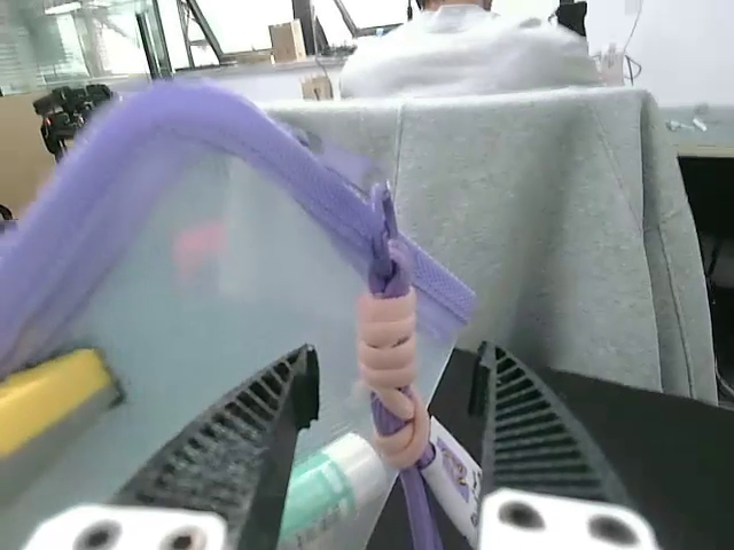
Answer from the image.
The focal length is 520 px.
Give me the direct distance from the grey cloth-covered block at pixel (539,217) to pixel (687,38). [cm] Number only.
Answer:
169.9
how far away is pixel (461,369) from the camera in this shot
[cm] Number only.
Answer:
45.0
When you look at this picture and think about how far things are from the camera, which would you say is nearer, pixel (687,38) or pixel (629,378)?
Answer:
pixel (629,378)
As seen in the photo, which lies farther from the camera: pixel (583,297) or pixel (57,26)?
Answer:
pixel (57,26)
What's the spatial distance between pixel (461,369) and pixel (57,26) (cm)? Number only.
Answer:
328.2
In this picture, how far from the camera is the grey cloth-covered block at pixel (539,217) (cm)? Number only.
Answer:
56.4
